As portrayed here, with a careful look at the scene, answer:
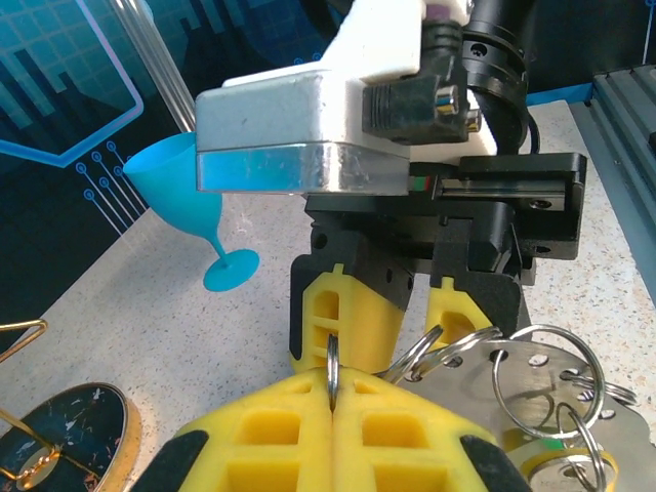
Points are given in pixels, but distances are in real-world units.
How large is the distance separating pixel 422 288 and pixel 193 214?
0.793ft

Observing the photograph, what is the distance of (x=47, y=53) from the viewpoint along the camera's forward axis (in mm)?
593

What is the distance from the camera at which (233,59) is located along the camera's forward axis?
2.415 ft

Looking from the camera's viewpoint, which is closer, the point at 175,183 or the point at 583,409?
the point at 583,409

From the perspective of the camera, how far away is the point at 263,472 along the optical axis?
60 mm

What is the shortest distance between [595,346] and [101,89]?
77.3 centimetres

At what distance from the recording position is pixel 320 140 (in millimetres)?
73

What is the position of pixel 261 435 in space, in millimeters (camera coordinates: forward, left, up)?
(74, 12, -35)

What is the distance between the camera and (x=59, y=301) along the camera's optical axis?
0.571m

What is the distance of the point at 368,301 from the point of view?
14.6cm

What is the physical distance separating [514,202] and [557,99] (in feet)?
1.991

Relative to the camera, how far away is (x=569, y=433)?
4.35 inches

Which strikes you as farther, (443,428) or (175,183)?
(175,183)

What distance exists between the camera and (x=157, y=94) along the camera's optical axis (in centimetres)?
78.0

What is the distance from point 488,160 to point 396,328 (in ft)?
0.263

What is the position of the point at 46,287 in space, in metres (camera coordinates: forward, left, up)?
(0.568, 0.405, -0.060)

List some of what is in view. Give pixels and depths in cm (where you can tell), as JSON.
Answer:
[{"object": "keyring", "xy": [333, 359]}, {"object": "perforated metal plate", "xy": [461, 395], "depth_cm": 11.5}]

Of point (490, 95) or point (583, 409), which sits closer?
point (583, 409)
